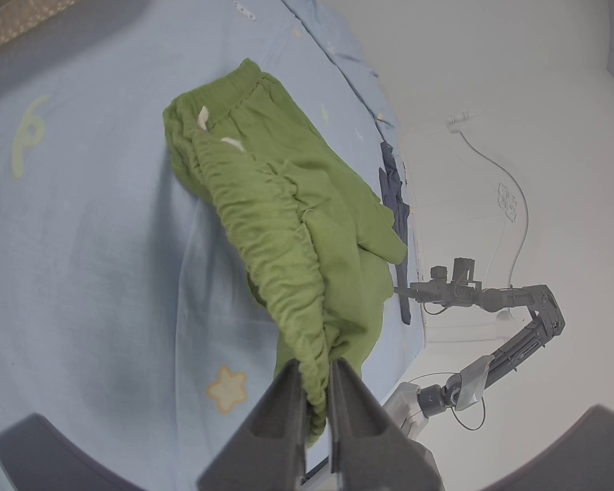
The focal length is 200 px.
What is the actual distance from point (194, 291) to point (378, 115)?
923 mm

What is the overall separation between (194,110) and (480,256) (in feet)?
3.83

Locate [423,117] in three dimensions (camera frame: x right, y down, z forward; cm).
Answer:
(84.7, -95.3, 121.7)

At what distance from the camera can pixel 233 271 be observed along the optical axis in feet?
0.51

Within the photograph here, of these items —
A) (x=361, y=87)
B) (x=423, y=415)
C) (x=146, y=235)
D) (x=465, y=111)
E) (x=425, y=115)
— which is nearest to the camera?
(x=146, y=235)

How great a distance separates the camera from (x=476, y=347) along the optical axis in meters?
0.69

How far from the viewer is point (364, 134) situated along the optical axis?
0.57 m

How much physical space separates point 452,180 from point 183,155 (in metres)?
1.31

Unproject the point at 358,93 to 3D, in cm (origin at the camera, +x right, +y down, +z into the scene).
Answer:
(17.4, -53.8, 60.9)

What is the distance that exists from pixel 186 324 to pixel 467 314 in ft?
3.61

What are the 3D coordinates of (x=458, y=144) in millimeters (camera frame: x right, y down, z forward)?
(939, -646, 1009)

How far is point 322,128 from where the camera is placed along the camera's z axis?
1.093 feet

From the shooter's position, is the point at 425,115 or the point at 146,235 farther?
the point at 425,115

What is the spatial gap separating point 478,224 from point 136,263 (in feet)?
4.07

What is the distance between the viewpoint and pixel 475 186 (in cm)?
89.4

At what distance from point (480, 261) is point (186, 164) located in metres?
1.16

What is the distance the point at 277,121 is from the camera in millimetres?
205

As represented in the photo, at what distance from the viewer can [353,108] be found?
1.769ft

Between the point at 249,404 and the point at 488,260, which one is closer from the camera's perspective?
the point at 249,404

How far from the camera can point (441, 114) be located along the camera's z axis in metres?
1.13

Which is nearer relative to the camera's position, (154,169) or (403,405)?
(154,169)

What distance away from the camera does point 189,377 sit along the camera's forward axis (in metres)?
0.11

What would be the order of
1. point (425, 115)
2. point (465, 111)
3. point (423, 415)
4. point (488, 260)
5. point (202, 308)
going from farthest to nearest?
point (425, 115)
point (465, 111)
point (488, 260)
point (423, 415)
point (202, 308)
